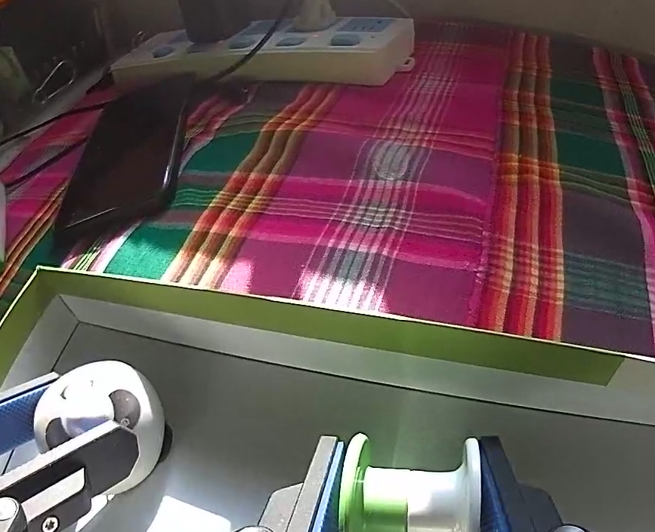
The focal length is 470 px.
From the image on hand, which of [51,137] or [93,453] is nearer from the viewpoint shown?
[93,453]

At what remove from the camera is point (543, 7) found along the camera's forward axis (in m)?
0.32

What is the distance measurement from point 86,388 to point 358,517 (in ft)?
0.29

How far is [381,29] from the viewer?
293 millimetres

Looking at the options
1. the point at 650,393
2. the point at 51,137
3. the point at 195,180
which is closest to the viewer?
the point at 650,393

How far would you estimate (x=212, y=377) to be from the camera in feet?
0.50

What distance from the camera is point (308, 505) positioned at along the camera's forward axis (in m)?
0.09

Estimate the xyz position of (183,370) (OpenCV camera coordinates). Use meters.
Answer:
(-0.052, 0.035, 0.156)

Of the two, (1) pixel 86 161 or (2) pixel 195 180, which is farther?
(1) pixel 86 161

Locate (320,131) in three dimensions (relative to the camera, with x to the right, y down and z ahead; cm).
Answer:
(-0.5, -7.2, 24.3)

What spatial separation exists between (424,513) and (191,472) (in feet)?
0.25

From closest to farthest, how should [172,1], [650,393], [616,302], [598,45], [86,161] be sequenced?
[650,393] < [616,302] < [86,161] < [598,45] < [172,1]

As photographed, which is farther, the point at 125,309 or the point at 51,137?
the point at 51,137

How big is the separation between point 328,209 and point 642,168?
0.17m

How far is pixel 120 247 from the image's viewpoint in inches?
8.33

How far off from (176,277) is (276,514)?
0.417 feet

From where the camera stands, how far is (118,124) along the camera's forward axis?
29.5cm

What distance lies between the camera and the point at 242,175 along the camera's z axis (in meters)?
0.23

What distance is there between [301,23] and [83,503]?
32.0 cm

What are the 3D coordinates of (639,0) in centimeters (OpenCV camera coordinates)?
(24.0, -23.6, 27.7)

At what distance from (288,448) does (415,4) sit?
38.7 centimetres

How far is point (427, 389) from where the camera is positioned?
13.3cm

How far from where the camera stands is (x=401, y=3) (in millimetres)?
373
